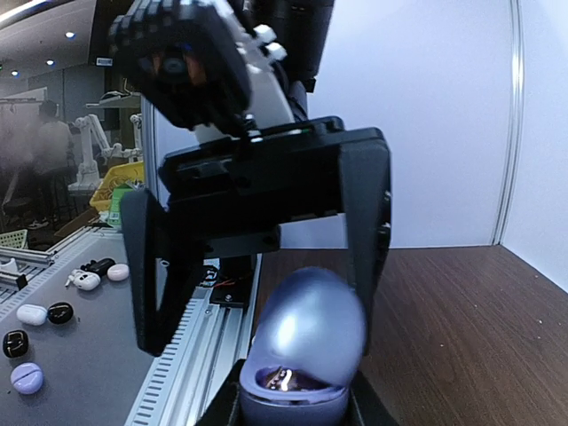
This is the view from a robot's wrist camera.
1. Not the pixel distance, the real one: how far is the surface at (394, 303) from the surface at (401, 159)?
385 millimetres
2. Not the pixel distance, the real one: how far is the surface at (63, 79) from the surface at (37, 154)?
1095 millimetres
3. Not the pixel distance, the real one: how far is the surface at (424, 298) from the surface at (304, 305)?
519 millimetres
4. What is the range offset of the surface at (394, 303) behind the surface at (304, 305)?
422 millimetres
5. What's nearer the camera in this picture, the surface at (37, 154) or the surface at (424, 298)?
the surface at (424, 298)
